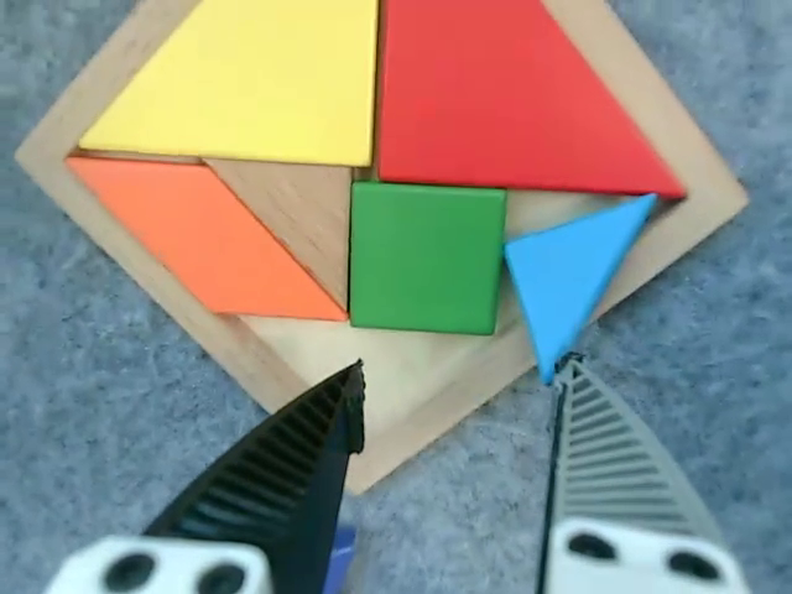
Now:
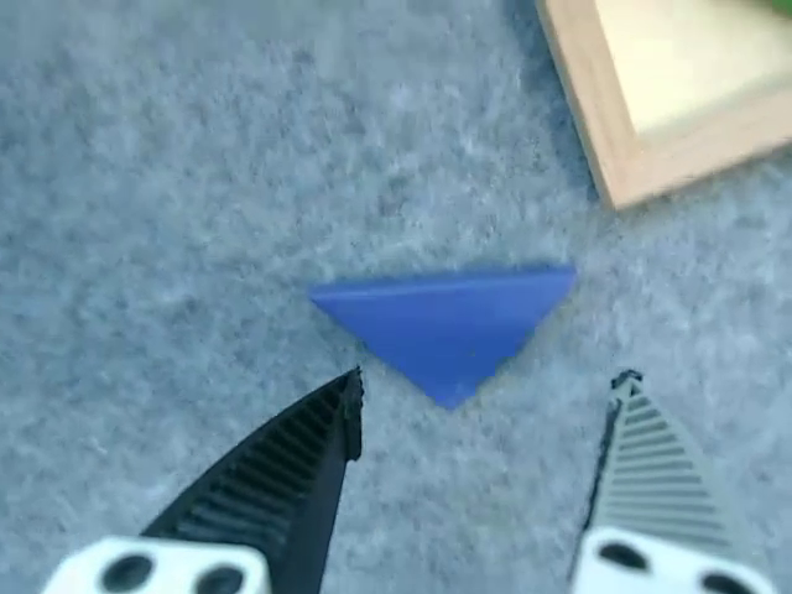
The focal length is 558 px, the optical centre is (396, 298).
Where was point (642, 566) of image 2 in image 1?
on the gripper
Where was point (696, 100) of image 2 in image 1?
[390, 392]
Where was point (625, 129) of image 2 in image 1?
hidden
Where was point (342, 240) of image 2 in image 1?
hidden
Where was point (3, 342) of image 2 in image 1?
out of view
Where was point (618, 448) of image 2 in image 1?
on the gripper
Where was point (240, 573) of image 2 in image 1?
on the gripper
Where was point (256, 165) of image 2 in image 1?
[92, 518]
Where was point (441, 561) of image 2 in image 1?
out of view
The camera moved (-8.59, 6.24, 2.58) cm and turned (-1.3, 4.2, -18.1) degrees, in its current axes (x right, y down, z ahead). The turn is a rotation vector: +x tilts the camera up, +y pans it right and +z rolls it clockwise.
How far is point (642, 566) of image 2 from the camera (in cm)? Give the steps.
Match in image 1: it moves with the camera, so can't triangulate
Depth ≈ 7.3 cm
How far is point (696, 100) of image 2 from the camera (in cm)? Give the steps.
Match in image 1: (390, 392)
Lens distortion: small
Without the rotation = (390, 392) rotated by (1.3, -4.2, 18.1) degrees = (323, 367)
Parallax in x = 323 − 696 = -373 px
Pixels from centre = 323 − 396 = -73 px
Depth = (focal length × move right − pixels from centre × move ahead) / parallax = (558 × (-8.59) − (-73) × 2.58) / (-373) = (-4793.22 − (-188.34)) / (-373) = -4604.88 / (-373) = 12.3 cm
